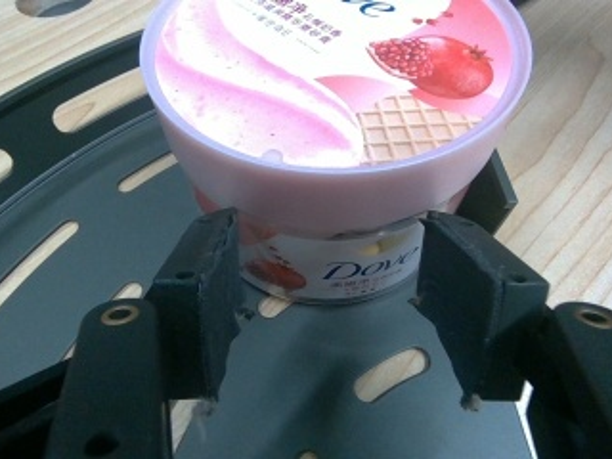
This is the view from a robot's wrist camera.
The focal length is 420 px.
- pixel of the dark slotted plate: x=31, y=278
